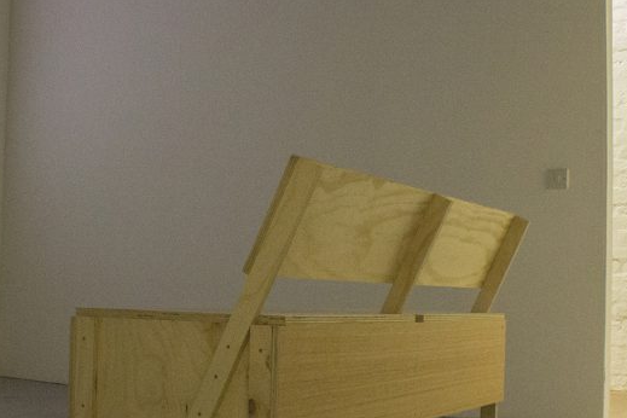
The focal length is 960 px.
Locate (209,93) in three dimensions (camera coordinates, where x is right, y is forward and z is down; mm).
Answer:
(-572, 5293, -631)

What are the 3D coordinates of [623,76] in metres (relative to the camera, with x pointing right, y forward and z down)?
(1.90, 6.15, -0.81)

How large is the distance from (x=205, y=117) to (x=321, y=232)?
3.39 metres

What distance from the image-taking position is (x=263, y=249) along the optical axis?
6.06 ft

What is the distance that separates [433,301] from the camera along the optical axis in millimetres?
4629

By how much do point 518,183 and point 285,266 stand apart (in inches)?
111

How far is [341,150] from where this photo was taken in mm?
4918

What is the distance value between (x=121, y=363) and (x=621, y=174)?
4.65 m

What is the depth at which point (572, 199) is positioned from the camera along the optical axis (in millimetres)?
4407

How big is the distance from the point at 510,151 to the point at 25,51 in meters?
3.12

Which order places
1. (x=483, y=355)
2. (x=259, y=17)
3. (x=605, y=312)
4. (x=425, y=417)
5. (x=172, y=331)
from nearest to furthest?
(x=172, y=331)
(x=425, y=417)
(x=483, y=355)
(x=605, y=312)
(x=259, y=17)

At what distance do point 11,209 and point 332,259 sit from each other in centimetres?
426

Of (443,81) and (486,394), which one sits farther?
(443,81)

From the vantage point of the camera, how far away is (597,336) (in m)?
4.29

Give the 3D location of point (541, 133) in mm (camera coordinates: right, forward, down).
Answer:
(1034, 4504, -339)

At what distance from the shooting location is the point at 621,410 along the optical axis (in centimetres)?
508

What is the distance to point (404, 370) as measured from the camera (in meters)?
2.35

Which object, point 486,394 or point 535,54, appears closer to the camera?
point 486,394

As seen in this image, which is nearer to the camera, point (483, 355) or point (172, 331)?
point (172, 331)

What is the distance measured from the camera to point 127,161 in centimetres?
550

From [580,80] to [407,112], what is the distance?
812 mm

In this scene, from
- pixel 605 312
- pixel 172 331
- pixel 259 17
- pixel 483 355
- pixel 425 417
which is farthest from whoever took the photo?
pixel 259 17

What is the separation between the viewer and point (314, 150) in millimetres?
4979
